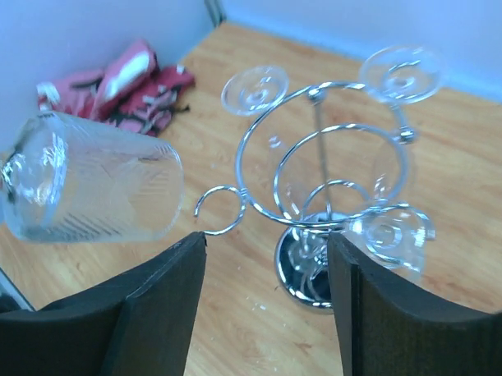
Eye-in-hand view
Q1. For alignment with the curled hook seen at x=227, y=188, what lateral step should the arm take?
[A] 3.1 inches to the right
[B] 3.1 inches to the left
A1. B

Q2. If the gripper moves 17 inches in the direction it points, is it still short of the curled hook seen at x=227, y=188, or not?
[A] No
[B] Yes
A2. A

